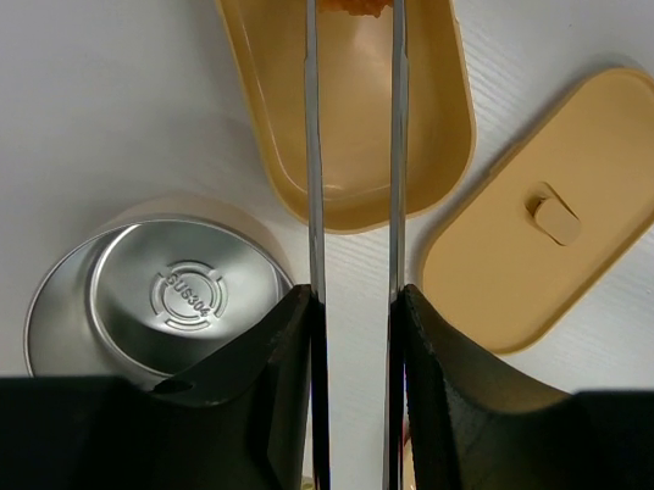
the point at (199, 249) camera distance (centimetres): 25
the point at (413, 26) distance to camera (centimetres): 24
nearest to cam (the point at (359, 456)|the point at (227, 143)): point at (227, 143)
